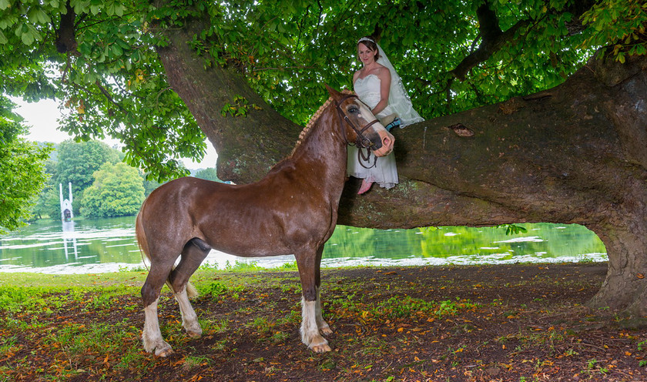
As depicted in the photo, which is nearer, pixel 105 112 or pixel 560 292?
pixel 560 292

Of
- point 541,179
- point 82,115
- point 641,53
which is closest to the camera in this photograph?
point 641,53

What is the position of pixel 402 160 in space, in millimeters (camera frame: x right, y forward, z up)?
(982, 5523, 378)

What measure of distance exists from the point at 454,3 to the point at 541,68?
250 cm

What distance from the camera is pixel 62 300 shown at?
328 inches

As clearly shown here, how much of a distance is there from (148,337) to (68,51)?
5.97 meters

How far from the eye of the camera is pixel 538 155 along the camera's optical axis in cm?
514

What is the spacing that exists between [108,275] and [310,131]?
10.6 metres

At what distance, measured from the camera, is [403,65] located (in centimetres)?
977

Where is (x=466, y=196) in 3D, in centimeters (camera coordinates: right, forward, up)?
(180, 558, -7)

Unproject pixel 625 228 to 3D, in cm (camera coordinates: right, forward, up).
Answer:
(358, 527, -44)

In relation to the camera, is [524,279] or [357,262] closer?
[524,279]

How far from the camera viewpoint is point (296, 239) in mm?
4891

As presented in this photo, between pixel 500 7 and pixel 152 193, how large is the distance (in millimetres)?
7658

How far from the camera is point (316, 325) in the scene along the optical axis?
4.95m

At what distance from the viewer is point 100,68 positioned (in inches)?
227

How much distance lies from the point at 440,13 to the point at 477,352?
6.22 meters

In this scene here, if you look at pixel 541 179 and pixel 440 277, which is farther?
pixel 440 277

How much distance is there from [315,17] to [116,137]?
5741 mm

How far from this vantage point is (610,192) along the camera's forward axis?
5215mm

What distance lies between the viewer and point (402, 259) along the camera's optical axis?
16.8 m

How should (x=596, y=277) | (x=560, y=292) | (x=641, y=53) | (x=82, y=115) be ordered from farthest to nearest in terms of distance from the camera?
(x=82, y=115) → (x=596, y=277) → (x=560, y=292) → (x=641, y=53)

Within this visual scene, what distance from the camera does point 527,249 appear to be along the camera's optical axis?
18.1 m
